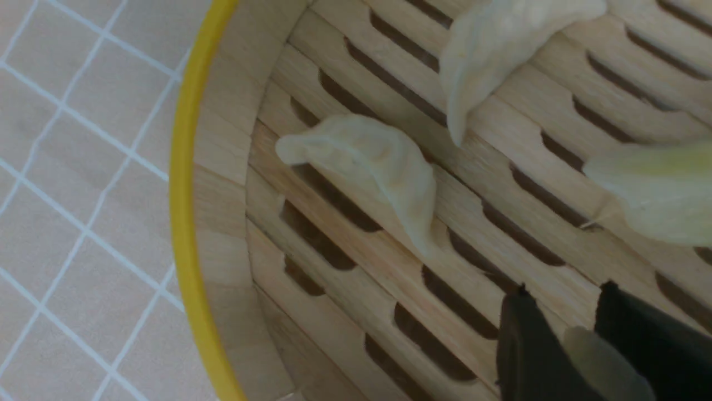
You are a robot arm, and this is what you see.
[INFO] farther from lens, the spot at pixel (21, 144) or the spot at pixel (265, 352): the spot at pixel (21, 144)
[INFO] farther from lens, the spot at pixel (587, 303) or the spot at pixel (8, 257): the spot at pixel (8, 257)
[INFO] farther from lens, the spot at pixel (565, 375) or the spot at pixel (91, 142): the spot at pixel (91, 142)
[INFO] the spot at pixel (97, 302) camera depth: 9 in
